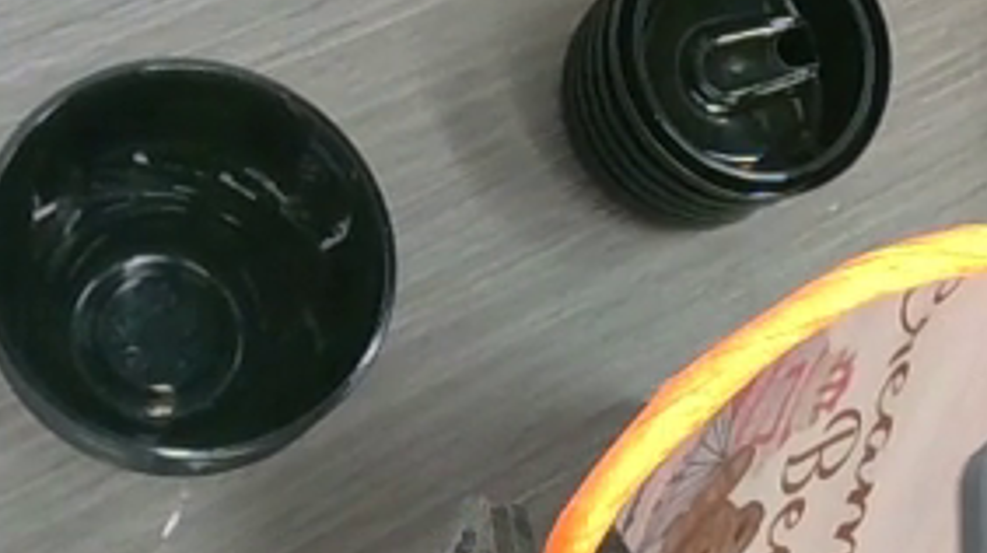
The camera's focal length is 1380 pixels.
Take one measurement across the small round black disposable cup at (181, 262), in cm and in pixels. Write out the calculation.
Physical size: about 9.0 cm
Endpoints: (33, 411), (325, 119)
Size in pixels = sqrt((325 - 33)^2 + (411 - 119)^2) = 413 px
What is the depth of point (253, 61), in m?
0.435
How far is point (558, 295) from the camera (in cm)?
45.8
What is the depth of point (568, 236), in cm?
46.3
